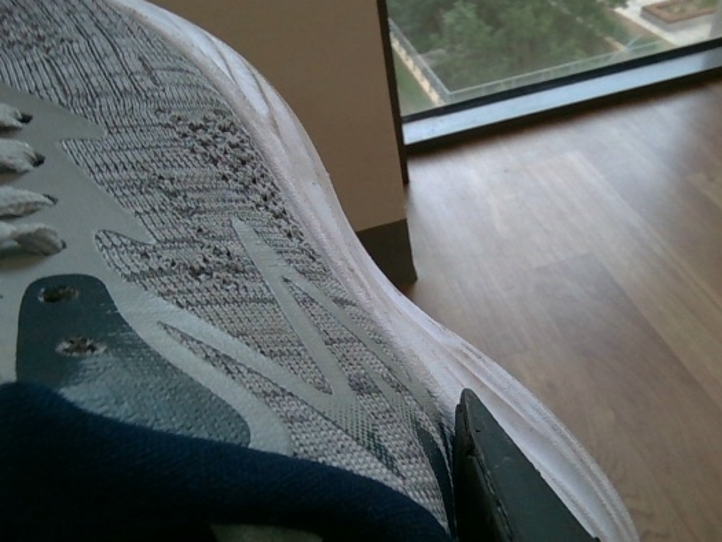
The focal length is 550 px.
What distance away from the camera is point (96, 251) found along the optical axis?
0.285ft

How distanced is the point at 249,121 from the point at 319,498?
10.3 cm

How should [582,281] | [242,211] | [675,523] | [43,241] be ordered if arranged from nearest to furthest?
[43,241], [242,211], [675,523], [582,281]

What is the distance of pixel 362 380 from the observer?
0.270 feet

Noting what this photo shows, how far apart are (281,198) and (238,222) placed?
18 mm

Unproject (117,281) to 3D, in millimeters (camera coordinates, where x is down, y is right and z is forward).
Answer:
(2, -36, 82)

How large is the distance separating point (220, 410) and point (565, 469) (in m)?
0.088

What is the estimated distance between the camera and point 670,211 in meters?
0.898

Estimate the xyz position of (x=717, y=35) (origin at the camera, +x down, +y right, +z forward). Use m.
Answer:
(-0.519, 0.783, 1.167)

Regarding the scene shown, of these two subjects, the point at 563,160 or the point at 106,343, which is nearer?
the point at 106,343

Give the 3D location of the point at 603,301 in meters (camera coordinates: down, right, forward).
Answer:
(0.045, 0.353, 0.777)

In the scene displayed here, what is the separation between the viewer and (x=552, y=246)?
877 mm

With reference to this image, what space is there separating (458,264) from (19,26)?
0.775m

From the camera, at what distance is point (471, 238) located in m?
0.921

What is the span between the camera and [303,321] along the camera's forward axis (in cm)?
8.8

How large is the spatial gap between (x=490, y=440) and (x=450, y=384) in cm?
2.2

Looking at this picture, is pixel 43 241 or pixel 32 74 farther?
pixel 32 74

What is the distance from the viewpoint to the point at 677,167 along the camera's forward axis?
0.984m

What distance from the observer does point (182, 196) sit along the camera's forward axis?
0.107 metres

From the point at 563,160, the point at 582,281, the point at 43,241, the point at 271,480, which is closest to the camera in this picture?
the point at 271,480

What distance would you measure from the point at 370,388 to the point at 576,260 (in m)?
0.835

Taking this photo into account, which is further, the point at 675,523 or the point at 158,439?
the point at 675,523

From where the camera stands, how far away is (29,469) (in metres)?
0.062
